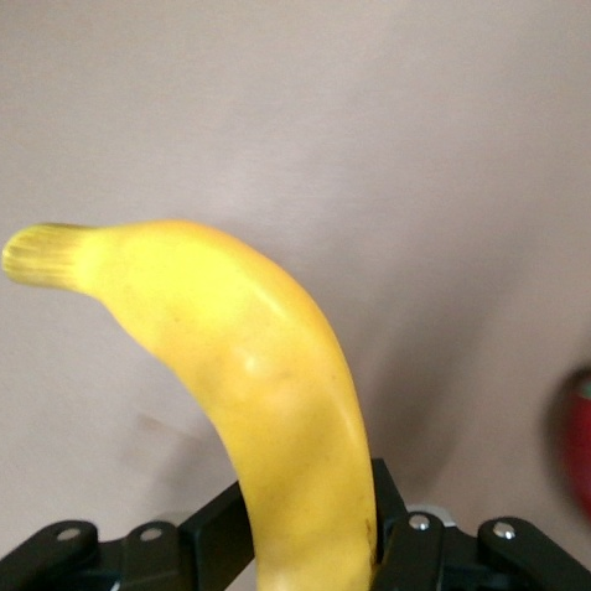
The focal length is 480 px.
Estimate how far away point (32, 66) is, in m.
0.191
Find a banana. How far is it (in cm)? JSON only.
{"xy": [213, 309], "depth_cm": 11.7}
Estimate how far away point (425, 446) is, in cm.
21.5
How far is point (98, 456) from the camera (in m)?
0.200
